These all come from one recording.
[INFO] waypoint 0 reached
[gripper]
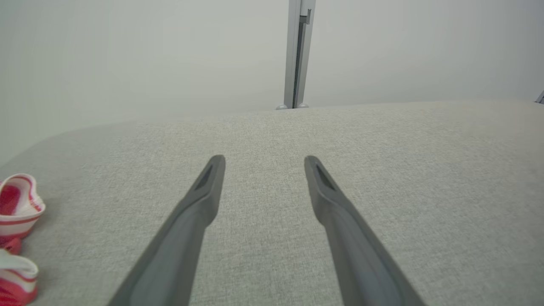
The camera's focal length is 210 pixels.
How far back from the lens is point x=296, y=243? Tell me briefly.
Its depth is about 16.1 centimetres.
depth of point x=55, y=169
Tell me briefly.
Somewhere near 24.1 centimetres.
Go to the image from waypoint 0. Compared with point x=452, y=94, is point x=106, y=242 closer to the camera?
Yes.
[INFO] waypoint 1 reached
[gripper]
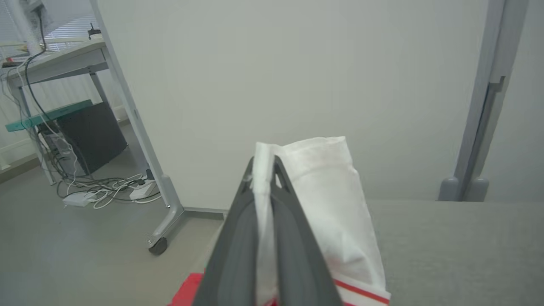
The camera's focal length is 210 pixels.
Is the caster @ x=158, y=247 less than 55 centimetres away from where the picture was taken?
No.
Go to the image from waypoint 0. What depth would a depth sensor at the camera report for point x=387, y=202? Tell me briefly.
Approximately 19.0 centimetres.
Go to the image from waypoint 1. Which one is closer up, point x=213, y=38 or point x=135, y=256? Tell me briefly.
Looks like point x=213, y=38.
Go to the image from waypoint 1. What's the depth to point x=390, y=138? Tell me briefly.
54.2 centimetres, roughly.
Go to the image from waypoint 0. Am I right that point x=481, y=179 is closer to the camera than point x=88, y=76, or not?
Yes.
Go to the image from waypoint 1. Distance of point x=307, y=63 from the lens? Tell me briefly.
About 51.7 centimetres from the camera.
